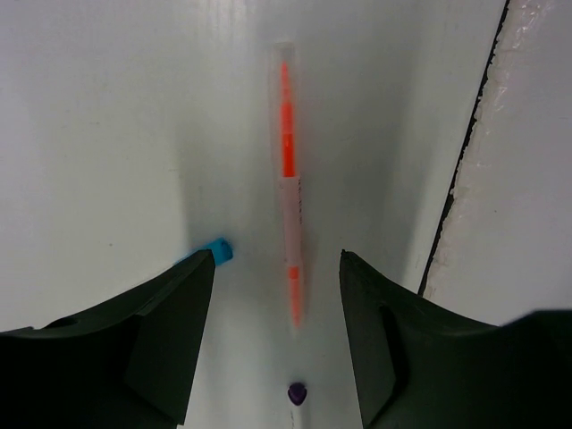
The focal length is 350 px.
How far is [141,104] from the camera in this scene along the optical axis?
0.142 metres

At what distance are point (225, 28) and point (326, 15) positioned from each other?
3.8 centimetres

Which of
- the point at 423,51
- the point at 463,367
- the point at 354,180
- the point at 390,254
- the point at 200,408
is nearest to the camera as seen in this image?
the point at 463,367

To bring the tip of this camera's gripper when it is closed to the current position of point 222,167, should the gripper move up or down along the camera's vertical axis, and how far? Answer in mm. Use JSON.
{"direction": "up", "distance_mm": 40}

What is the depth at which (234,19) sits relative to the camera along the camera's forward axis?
12.8 cm

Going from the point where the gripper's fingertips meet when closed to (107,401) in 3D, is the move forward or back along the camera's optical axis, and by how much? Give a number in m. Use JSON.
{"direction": "back", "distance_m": 0.082}

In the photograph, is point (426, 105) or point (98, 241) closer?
point (426, 105)

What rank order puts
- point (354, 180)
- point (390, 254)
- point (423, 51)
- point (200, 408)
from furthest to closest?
point (200, 408), point (390, 254), point (354, 180), point (423, 51)

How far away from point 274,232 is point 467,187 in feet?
0.306

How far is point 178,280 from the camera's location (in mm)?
107

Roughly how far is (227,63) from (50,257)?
13.4 cm

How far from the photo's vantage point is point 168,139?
5.89 inches

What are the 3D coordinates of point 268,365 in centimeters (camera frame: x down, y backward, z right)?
(9.6, -22.2, -1.3)

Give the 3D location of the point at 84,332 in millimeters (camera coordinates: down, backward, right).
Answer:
(21, -62, -37)

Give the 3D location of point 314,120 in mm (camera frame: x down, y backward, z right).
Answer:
(-40, -147, 10)

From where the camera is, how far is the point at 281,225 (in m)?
0.172

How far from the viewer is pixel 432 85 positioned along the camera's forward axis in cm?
14.1

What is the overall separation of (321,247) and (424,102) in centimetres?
8.2

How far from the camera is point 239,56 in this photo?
135 mm

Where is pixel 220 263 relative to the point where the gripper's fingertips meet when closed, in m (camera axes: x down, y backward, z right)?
(0.006, -0.027, -0.028)

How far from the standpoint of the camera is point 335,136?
0.151 metres

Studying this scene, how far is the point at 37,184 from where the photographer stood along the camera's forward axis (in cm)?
15.8

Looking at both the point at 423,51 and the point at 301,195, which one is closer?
the point at 423,51

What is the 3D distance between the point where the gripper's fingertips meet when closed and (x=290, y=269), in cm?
3.7

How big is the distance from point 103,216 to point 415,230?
0.152 meters

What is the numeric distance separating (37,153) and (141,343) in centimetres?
11.9
